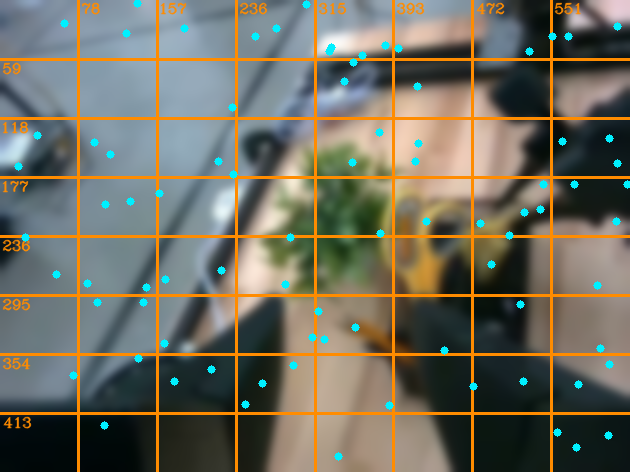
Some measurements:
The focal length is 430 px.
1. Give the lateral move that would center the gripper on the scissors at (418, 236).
Looks like 8 centimeters to the right.
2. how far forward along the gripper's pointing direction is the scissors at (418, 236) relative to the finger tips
It's 25 centimeters.
